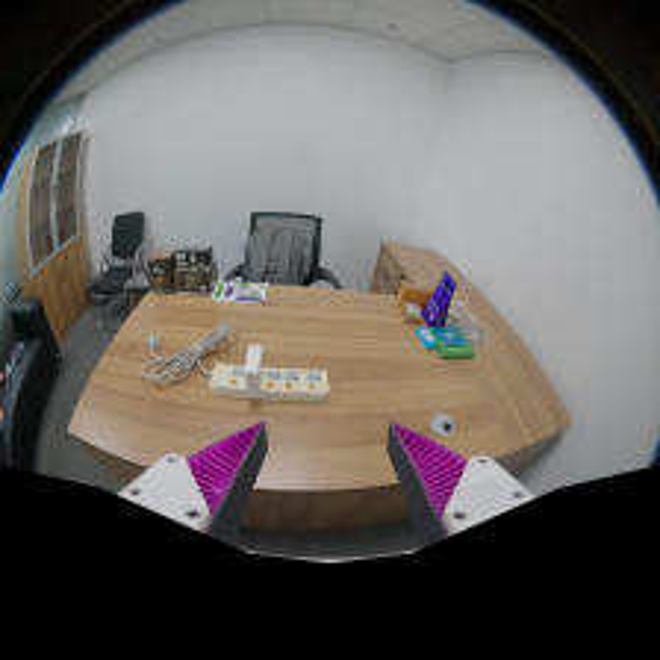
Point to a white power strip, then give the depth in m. (272, 375), 0.562 meters
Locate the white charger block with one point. (248, 357)
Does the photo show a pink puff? nope
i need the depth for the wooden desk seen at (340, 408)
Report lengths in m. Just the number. 0.562
